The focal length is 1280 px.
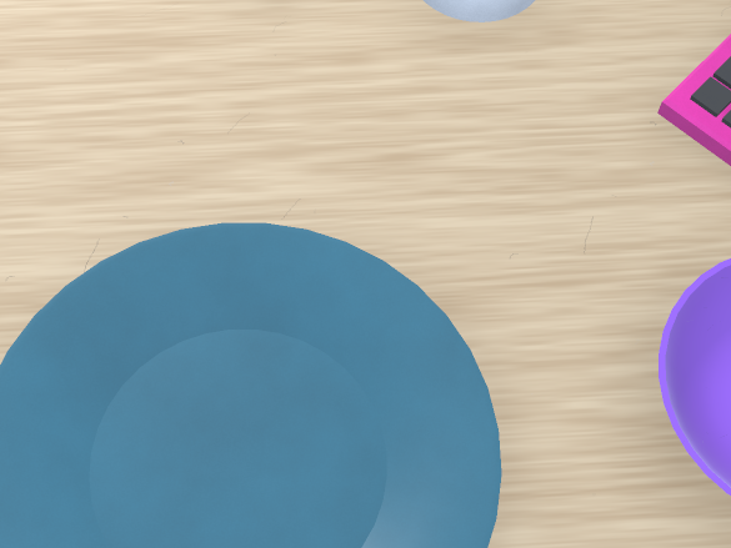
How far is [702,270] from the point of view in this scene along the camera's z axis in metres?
0.606

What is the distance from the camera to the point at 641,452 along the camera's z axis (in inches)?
22.18

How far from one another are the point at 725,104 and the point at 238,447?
0.954ft

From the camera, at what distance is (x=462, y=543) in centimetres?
52.6

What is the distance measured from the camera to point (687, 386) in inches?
22.28

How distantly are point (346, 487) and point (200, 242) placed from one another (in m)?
0.131

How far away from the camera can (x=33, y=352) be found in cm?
55.9

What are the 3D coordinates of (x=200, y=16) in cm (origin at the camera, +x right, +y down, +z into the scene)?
(-8.6, -13.4, 66.5)

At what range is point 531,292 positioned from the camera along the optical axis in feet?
1.961

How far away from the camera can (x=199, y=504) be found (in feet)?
1.780

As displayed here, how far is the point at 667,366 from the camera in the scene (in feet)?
1.817

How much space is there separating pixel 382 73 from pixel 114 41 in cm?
13.9

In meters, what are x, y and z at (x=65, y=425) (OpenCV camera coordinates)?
(-0.130, 0.065, 0.552)

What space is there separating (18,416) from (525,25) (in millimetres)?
325

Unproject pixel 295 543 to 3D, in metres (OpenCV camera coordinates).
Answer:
(-0.029, 0.113, 0.536)

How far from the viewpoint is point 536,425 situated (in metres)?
0.568
